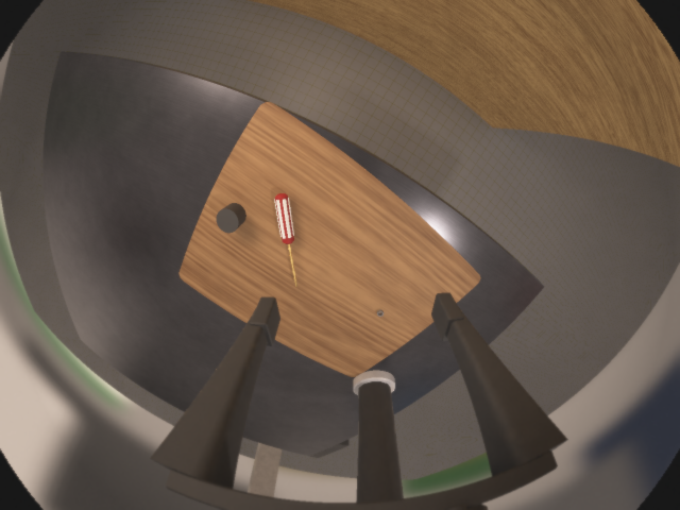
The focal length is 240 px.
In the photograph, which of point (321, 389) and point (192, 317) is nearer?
point (192, 317)

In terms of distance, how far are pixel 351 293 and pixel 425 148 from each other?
696 mm

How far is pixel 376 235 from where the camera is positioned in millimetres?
312

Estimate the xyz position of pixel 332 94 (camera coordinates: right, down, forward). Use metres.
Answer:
(-0.028, -0.562, 0.722)

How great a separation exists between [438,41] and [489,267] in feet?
1.848

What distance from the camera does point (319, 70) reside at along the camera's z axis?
0.680 m

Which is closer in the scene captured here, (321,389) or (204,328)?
(204,328)

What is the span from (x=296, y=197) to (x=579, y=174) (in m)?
1.384

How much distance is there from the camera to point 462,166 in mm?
817

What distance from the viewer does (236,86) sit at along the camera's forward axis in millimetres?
701

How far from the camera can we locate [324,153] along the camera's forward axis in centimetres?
26.6

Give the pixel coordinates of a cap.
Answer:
[231,217]

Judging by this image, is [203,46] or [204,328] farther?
[203,46]

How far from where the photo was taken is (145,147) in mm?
256

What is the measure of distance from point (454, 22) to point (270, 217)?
543 millimetres

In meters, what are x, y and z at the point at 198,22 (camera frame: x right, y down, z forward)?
(-0.579, -0.947, 0.540)

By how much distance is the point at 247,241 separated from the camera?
0.324 m

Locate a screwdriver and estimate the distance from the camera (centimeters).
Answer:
(285, 223), 29.2 centimeters

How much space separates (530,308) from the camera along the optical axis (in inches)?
45.10
